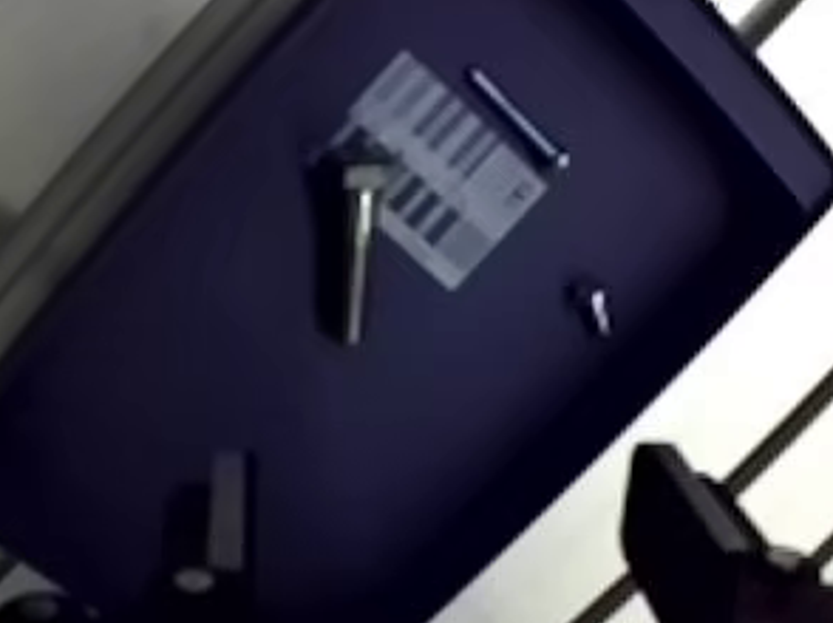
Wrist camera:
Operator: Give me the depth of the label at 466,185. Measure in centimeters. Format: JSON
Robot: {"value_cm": 25.8}
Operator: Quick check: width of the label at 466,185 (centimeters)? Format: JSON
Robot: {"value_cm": 3.5}
